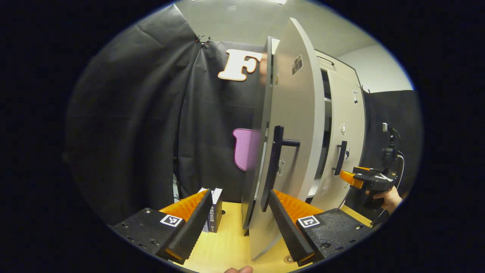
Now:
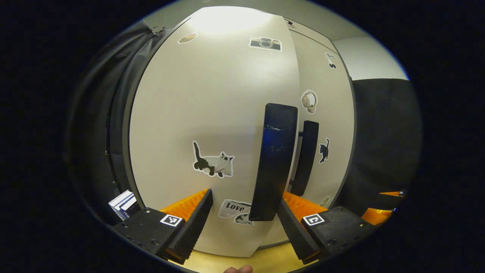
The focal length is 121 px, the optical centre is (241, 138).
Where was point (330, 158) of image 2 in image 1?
[350, 157]
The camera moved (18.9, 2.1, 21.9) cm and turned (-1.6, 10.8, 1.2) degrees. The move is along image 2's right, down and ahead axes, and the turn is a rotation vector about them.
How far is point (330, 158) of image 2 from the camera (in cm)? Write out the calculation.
In image 1: (350, 157)
Lens distortion: too large to triangulate
Depth by eye ~ 20.7 cm
